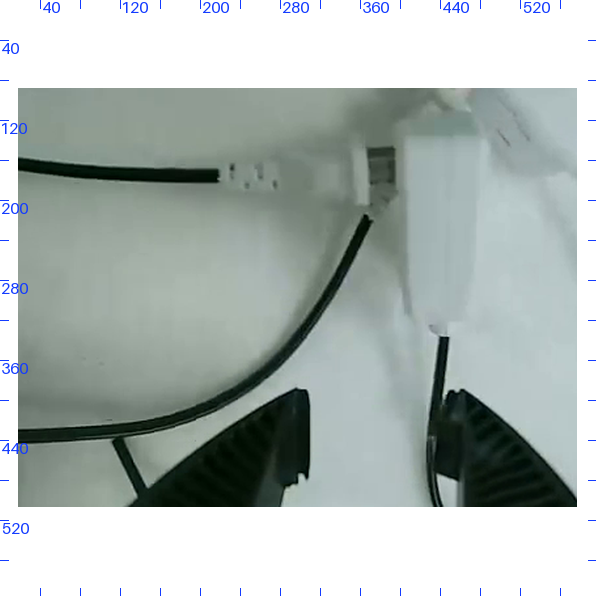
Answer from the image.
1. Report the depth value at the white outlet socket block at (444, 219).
14.4cm
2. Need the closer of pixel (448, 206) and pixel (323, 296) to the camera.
pixel (448, 206)
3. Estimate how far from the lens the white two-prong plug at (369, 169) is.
15.3cm
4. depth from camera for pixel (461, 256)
14.9cm
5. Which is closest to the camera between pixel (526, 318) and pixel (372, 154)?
pixel (372, 154)
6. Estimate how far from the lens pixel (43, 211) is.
17.7cm
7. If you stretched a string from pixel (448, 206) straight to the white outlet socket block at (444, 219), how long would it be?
0.3cm
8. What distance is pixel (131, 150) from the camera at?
17.8cm
